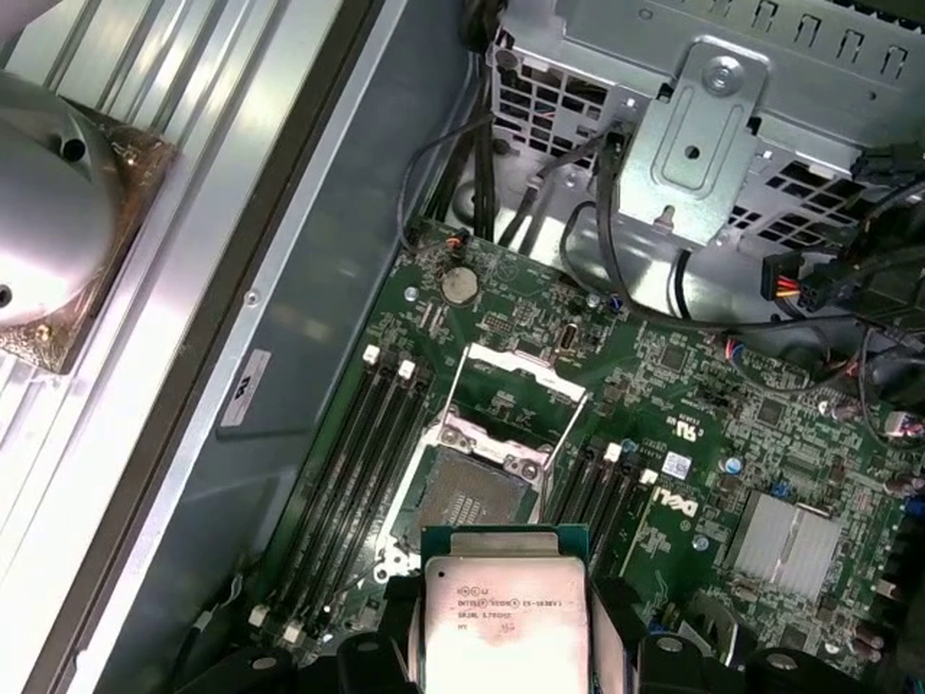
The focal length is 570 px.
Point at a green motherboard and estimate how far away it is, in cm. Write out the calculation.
Location: (682, 463)
Edge pixels: (325, 420), (850, 642)
Size in the image = sqrt((850 - 325)^2 + (642 - 420)^2) = 570 px
True size ≈ 29.8 cm
Distance = focal length * true size / size in the image = 570 * 29.8 / 570 = 29.8 cm
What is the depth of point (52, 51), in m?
0.374
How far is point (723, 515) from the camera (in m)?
0.301
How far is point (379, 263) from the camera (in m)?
0.306
